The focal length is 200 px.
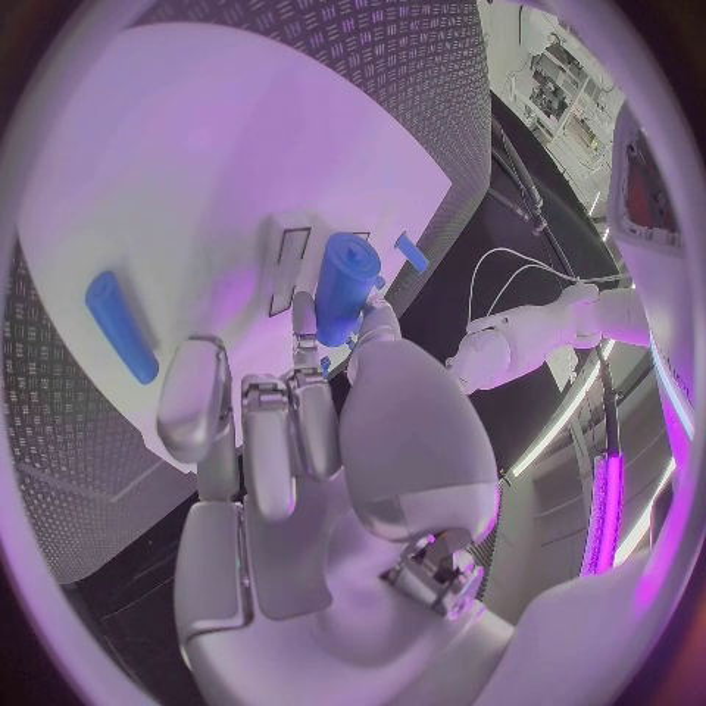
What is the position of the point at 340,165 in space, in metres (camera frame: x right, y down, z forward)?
(-0.003, -0.088, 0.098)

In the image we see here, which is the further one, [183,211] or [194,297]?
[194,297]

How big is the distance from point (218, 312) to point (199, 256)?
0.036 m

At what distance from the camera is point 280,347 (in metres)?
0.195

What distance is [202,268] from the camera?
7.9cm

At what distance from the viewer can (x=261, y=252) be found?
0.335 feet

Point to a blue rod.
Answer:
[119,325]

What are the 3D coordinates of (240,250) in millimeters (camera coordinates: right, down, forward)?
(-55, -43, 91)

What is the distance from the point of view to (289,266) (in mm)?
112

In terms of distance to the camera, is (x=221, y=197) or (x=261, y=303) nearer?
(x=221, y=197)

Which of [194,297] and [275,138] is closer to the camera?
[275,138]

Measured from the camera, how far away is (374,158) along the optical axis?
0.110 metres

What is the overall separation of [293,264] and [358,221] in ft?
0.222

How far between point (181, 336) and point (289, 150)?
3.87 inches

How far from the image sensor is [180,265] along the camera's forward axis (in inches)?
2.70

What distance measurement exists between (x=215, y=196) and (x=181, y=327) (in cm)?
6.1

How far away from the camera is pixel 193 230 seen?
0.064 metres

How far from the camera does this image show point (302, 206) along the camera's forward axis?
3.96 inches
